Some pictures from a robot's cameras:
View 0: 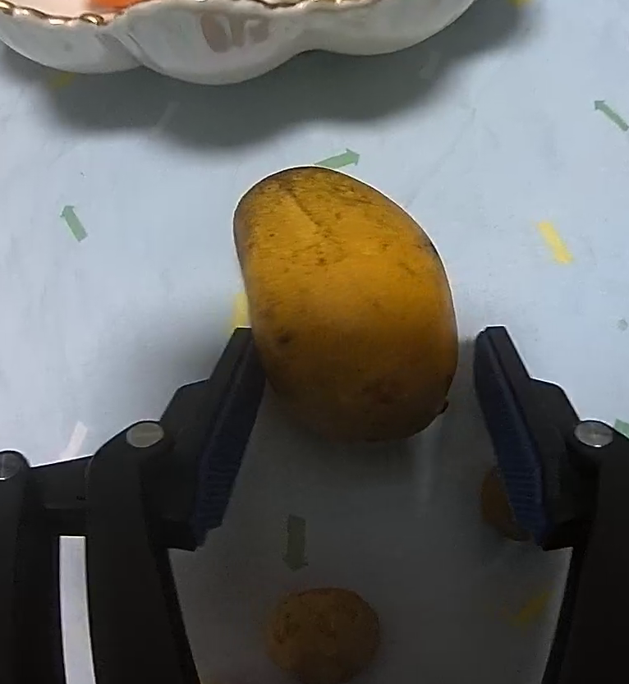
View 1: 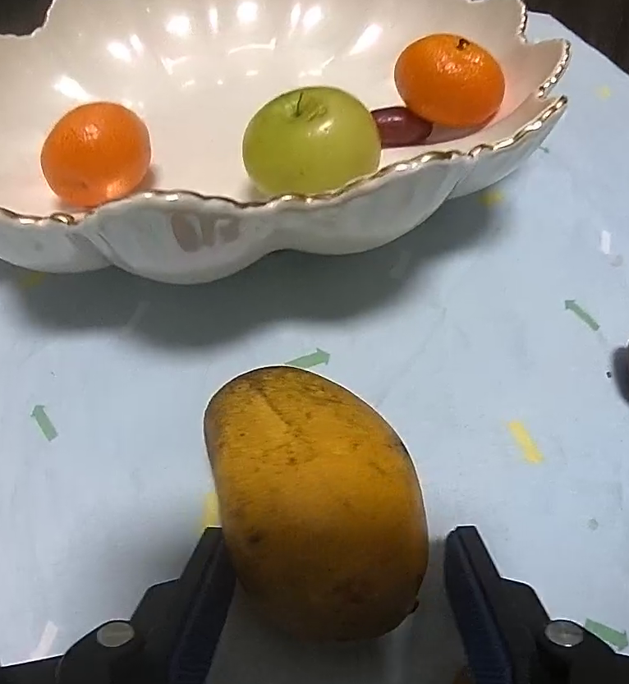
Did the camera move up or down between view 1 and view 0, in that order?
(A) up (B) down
(B) down
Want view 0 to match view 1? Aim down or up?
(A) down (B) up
(B) up
